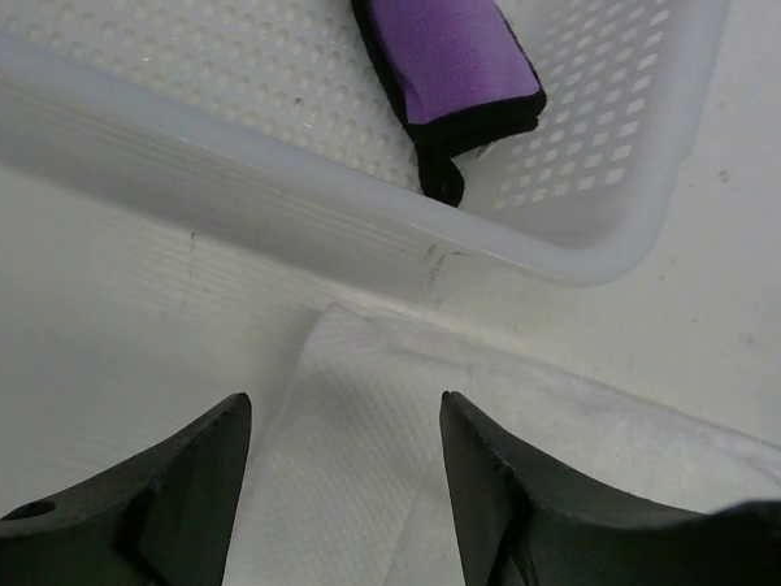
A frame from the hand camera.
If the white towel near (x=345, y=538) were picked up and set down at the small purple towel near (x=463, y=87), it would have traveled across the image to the right.
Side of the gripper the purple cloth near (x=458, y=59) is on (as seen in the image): right
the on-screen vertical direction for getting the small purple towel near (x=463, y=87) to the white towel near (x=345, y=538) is down
